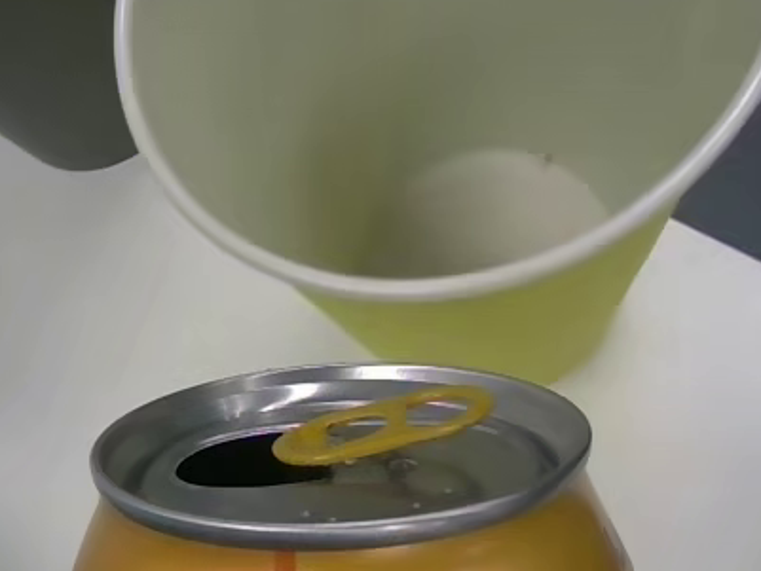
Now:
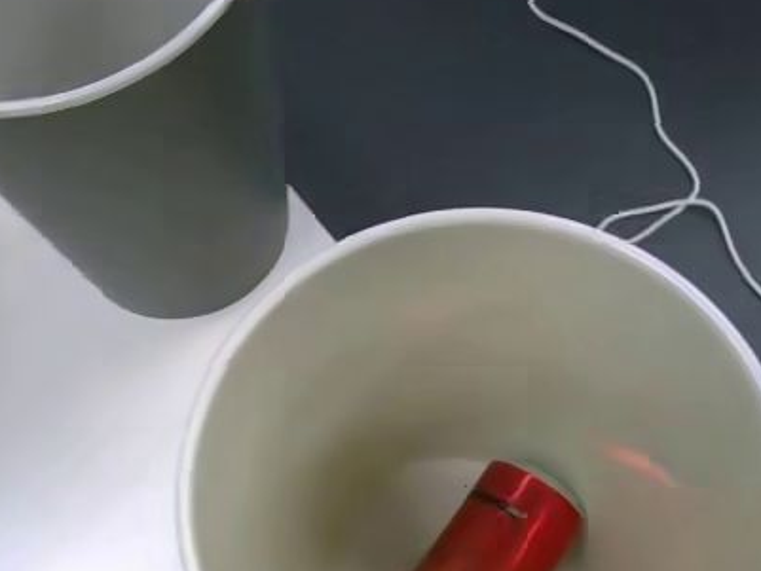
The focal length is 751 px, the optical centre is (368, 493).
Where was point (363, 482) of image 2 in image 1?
[365, 211]
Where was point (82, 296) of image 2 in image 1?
[41, 184]
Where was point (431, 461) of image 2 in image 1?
[427, 172]
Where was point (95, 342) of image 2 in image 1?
[70, 218]
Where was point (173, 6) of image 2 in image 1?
out of view
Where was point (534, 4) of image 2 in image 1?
out of view
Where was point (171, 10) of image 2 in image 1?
out of view
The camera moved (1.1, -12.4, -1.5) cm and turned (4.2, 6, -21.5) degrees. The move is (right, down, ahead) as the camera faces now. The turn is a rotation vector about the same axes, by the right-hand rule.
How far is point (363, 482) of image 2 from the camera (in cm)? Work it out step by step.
Match in image 1: (365, 211)
Lens distortion: small
With the camera's turn undone = (365, 211) rotated by (-4.2, -6, 21.5) degrees = (380, 275)
Disparity in y = 275 - 482 = -207 px
Pixels from centre = 275 - 493 = -218 px
Depth = (focal length * move down - pixels from centre * move ahead) / disparity = (751 * (-12.4) - (-218) * (-1.5)) / (-207) = (-9312.4 - 327) / (-207) = -9639.4 / (-207) = 46.6 cm
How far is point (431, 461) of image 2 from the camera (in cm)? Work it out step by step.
Match in image 1: (427, 172)
Lens distortion: small
With the camera's turn undone = (427, 172) rotated by (-4.2, -6, 21.5) degrees = (449, 265)
Disparity in y = 265 - 461 = -196 px
Pixels from centre = 265 - 493 = -228 px
Depth = (focal length * move down - pixels from centre * move ahead) / disparity = (751 * (-12.4) - (-228) * (-1.5)) / (-196) = (-9312.4 - 342) / (-196) = -9654.4 / (-196) = 49.3 cm
